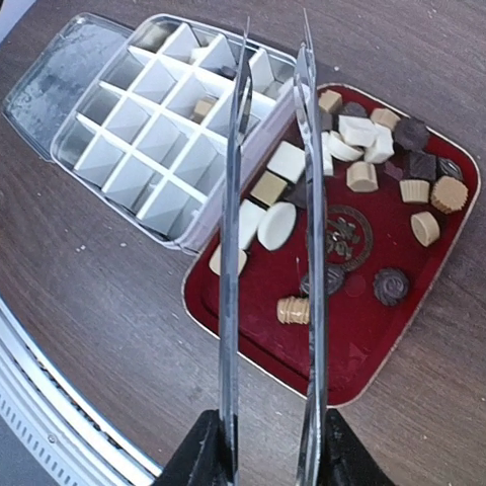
[request] left or right of the gripper, the tray at x=367, y=329?
[reply] Right.
[request] Determine if the end effector, advanced 0.1 m along its pointing direction, would still be short of the tray at x=367, y=329. Reply YES or NO.
[reply] YES.
[request] Is the gripper going to be short of the chocolate at x=389, y=284 even after moving 0.2 m in the direction it points? Reply YES or NO.
[reply] NO.
[request] For the next grasp on the chocolate at x=389, y=284, shift left or shift right?
[reply] Right.
